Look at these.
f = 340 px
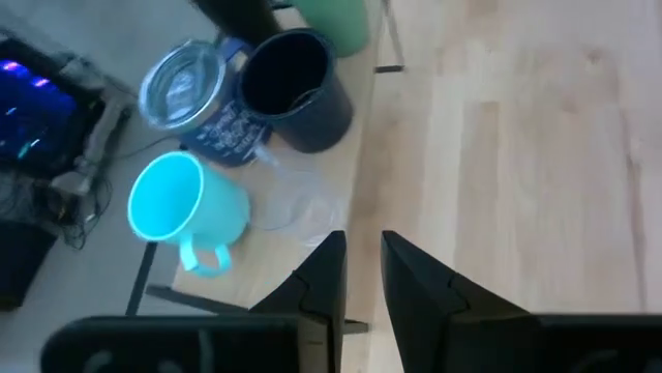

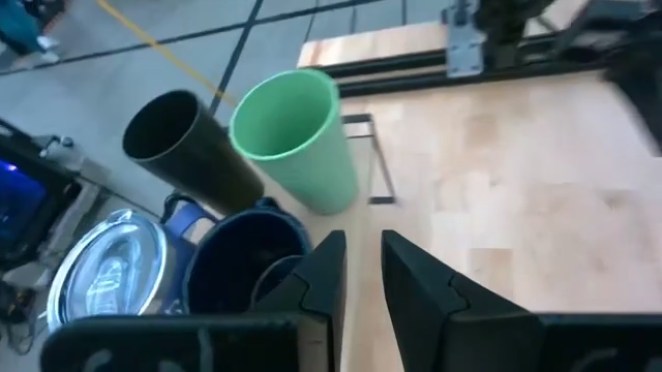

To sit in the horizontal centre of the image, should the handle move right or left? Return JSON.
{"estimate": "right"}

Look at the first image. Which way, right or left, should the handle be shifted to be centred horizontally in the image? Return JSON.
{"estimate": "right"}

